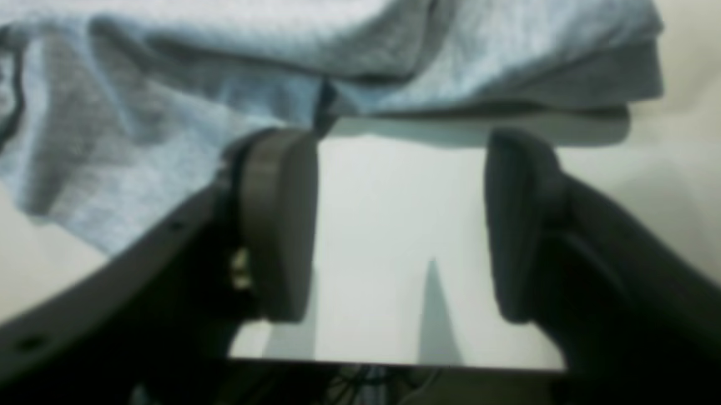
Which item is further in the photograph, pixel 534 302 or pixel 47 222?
pixel 47 222

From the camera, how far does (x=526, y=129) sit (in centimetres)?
16.7

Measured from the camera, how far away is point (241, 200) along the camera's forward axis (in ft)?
0.28

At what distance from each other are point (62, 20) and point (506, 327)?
0.714ft

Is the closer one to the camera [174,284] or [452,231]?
[174,284]

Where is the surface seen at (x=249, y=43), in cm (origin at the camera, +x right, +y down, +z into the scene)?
(-3.8, -5.5, 16.0)

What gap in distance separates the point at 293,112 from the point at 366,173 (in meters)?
0.04

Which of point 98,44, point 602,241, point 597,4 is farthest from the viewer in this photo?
point 98,44

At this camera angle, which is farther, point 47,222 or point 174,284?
point 47,222

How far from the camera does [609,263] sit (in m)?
0.07

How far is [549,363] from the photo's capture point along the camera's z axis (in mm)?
170

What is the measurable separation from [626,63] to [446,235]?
86 mm

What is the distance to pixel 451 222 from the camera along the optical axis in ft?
0.58

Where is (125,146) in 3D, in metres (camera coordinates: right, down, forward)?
(-0.102, -0.025, 0.207)

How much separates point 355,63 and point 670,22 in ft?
0.38

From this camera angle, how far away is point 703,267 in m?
0.16

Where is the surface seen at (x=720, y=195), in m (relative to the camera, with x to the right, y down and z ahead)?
(0.129, -0.002, 0.154)

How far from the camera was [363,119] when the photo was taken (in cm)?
18.1

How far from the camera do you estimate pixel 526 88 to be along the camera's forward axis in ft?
0.50

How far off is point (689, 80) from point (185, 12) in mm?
183

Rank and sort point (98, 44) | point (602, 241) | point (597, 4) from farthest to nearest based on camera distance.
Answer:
point (98, 44) → point (597, 4) → point (602, 241)

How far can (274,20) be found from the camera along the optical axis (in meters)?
0.16
